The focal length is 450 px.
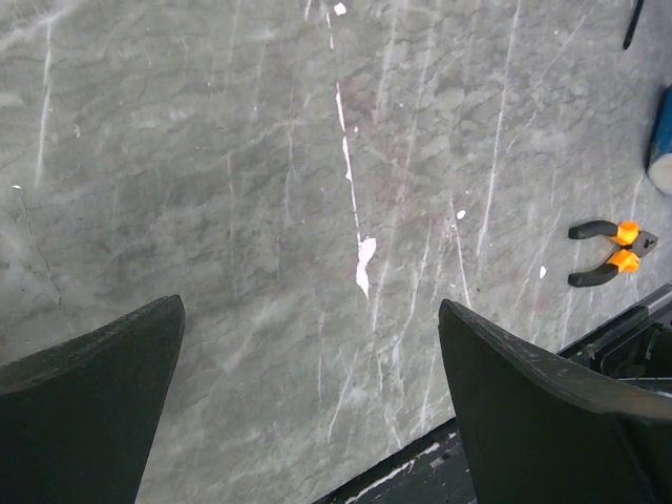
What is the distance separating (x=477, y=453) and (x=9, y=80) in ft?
0.631

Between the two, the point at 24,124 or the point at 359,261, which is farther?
the point at 359,261

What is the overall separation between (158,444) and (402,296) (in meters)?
0.152

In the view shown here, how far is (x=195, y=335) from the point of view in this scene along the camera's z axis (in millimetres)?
202

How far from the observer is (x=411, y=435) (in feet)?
0.934

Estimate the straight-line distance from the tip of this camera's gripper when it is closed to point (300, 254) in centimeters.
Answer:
8.3

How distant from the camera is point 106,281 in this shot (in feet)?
0.587

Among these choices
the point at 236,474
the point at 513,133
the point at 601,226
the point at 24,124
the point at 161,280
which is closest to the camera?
the point at 24,124

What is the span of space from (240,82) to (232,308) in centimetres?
10.4

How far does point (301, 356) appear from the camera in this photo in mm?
234

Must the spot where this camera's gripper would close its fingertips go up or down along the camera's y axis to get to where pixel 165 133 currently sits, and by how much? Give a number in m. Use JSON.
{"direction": "up", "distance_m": 0.068}

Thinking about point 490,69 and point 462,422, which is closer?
point 462,422

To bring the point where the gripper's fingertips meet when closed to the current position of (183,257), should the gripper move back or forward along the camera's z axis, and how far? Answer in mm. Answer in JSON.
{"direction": "forward", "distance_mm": 47}

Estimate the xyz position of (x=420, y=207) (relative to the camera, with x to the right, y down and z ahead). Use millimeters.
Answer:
(51, -27, 275)

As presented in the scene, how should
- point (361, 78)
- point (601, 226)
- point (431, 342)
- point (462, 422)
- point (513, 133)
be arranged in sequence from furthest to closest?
1. point (601, 226)
2. point (513, 133)
3. point (431, 342)
4. point (361, 78)
5. point (462, 422)

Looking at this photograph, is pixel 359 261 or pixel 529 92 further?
pixel 529 92

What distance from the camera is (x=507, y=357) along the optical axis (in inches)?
3.79

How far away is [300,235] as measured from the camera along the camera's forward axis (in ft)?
0.751

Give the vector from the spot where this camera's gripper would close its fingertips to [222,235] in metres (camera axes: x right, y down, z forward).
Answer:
(-0.043, -0.026, 0.056)

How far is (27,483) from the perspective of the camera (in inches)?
2.80

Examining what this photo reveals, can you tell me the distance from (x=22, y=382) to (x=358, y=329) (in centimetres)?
19.2

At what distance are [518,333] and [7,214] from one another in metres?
0.322

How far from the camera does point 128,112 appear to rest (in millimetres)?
179

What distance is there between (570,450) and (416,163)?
0.217 meters

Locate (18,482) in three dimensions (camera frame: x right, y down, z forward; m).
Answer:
(-0.050, 0.036, 0.069)

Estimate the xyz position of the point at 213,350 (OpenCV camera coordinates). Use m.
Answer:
(-0.056, 0.045, 0.207)

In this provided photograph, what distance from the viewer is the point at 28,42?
0.159 meters
